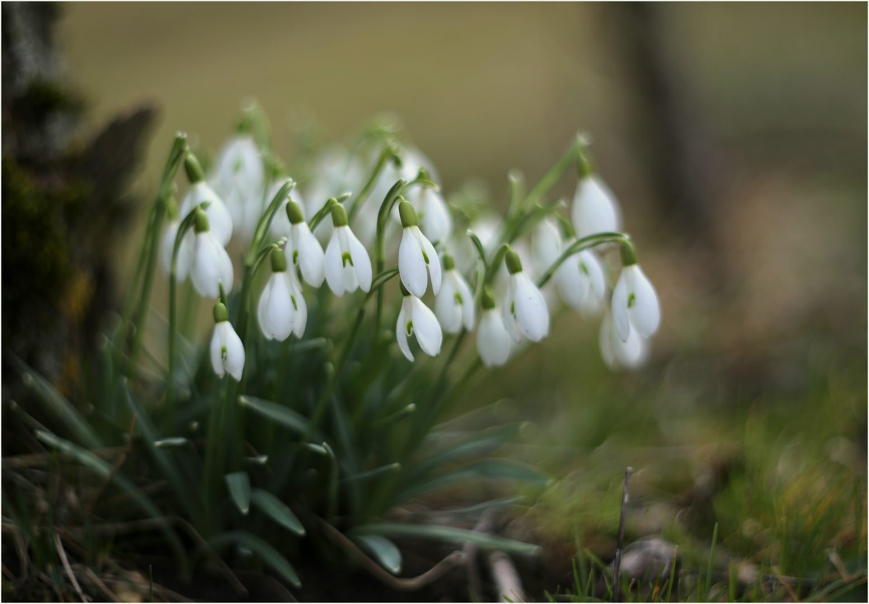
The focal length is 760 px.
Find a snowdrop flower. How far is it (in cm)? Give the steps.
Position in the image: (240, 181)
Edges: (240, 126), (246, 241)
Size in the image = sqrt((246 - 240)**2 + (241 - 126)**2) = 115 px
Real size ~ 3.3 cm
Distance from the camera = focal length * real size / size in the image = 760 * 3.3 / 115 = 21.8 cm
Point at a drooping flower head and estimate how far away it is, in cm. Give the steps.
Position in the image: (416, 255)
Edges: (402, 198), (424, 293)
Size in the image = sqrt((424 - 402)**2 + (293 - 198)**2) = 98 px
Real size ~ 2.2 cm
Distance from the camera = focal length * real size / size in the image = 760 * 2.2 / 98 = 17.1 cm
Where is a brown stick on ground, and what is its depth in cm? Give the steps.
Position in the image: (380, 570)
Edges: (306, 514), (442, 575)
Size in the image = sqrt((442 - 306)**2 + (575 - 514)**2) = 149 px
Real size ~ 4.2 cm
Distance from the camera = focal length * real size / size in the image = 760 * 4.2 / 149 = 21.4 cm
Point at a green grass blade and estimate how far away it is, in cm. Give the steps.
Position in the image: (447, 536)
Edges: (355, 529), (539, 547)
Size in the image = sqrt((539 - 355)**2 + (547 - 529)**2) = 185 px
Real size ~ 5.0 cm
Distance from the camera = focal length * real size / size in the image = 760 * 5.0 / 185 = 20.5 cm
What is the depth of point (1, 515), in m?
0.22
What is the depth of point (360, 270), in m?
0.17
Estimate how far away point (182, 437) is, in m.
0.21
